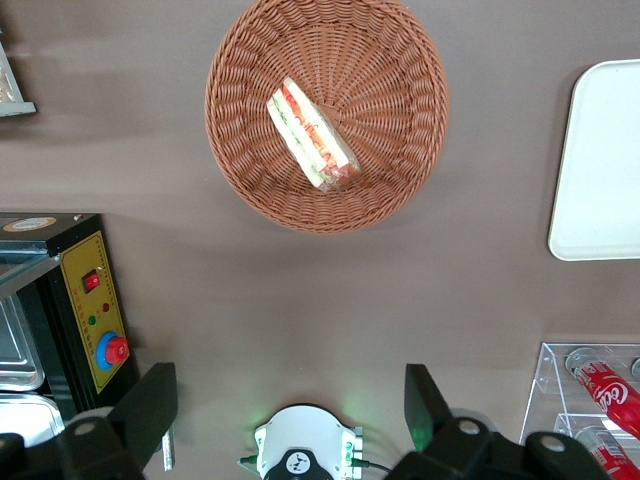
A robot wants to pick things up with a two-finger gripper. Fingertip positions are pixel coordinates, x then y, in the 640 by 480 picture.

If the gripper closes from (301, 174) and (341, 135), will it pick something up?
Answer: Yes

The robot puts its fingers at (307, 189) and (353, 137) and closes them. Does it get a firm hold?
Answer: Yes

